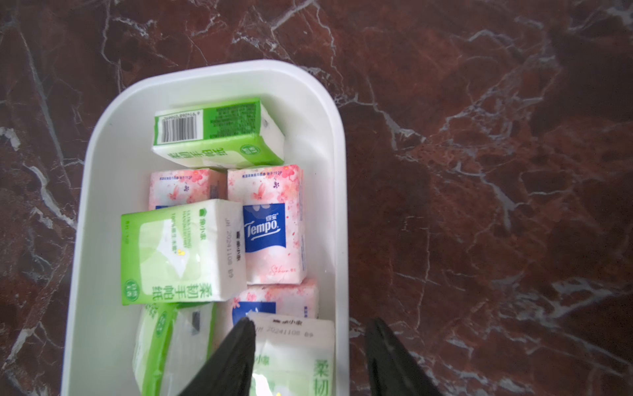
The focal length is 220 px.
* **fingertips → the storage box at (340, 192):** 6 cm
